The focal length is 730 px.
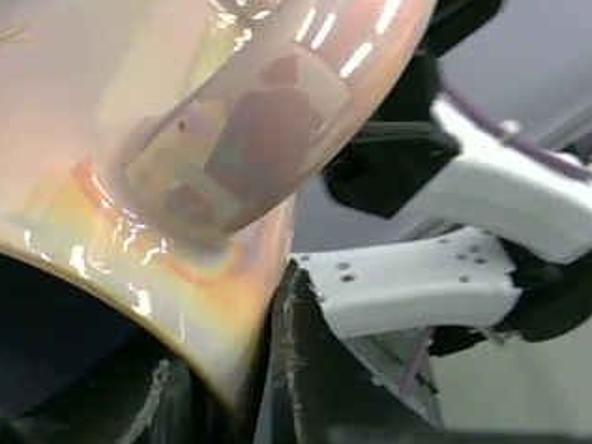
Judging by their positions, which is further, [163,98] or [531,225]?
[531,225]

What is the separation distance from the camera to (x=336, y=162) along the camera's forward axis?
0.358 m

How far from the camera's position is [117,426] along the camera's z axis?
7.4 cm

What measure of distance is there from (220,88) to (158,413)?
0.043 m

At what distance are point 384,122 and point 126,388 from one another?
28.6 centimetres

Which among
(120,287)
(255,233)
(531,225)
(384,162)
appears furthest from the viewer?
(531,225)

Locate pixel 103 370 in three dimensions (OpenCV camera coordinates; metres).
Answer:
(-0.025, 0.019, 0.093)

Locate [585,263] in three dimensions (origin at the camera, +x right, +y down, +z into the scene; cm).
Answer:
(19.5, 2.7, 49.7)

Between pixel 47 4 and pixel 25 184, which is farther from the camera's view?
pixel 47 4

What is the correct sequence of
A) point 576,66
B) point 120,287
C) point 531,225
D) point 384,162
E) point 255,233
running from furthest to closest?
point 576,66, point 531,225, point 384,162, point 255,233, point 120,287

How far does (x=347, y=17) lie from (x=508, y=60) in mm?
664

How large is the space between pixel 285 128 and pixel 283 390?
3.4cm

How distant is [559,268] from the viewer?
0.505m

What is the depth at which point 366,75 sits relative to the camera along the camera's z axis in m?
0.099

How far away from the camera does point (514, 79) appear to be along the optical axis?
2.387ft

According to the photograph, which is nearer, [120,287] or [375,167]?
[120,287]

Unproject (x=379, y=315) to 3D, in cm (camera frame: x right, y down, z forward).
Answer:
(5.6, 6.3, 49.8)

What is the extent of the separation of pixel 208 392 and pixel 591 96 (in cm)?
73.0

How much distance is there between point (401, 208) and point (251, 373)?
0.274m

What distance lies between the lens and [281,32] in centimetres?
9.6

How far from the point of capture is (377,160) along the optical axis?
36.0cm

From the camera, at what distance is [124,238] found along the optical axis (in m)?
0.102

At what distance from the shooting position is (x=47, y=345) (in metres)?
0.155
